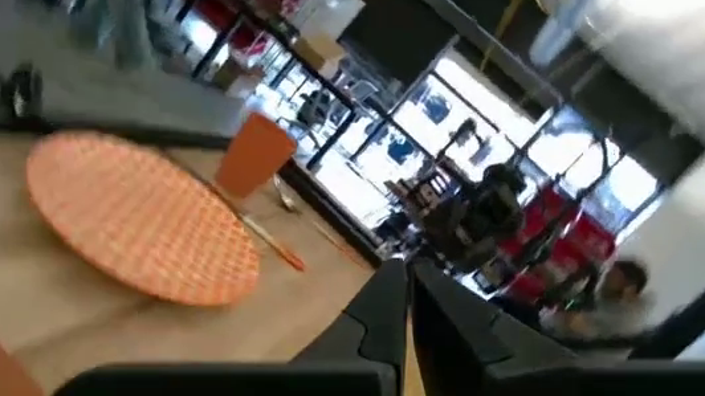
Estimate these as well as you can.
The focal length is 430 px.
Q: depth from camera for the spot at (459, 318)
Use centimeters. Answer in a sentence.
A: The spot at (459, 318) appears at a camera distance of 7.1 centimeters.
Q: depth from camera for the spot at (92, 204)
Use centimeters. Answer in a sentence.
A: The spot at (92, 204) appears at a camera distance of 33.2 centimeters.
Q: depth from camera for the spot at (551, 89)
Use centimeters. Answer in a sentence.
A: The spot at (551, 89) appears at a camera distance of 307.9 centimeters.
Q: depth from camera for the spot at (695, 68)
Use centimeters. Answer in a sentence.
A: The spot at (695, 68) appears at a camera distance of 265.3 centimeters.
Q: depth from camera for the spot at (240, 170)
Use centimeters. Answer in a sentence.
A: The spot at (240, 170) appears at a camera distance of 58.4 centimeters.
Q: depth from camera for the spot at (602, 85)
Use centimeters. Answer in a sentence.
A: The spot at (602, 85) appears at a camera distance of 301.9 centimeters.
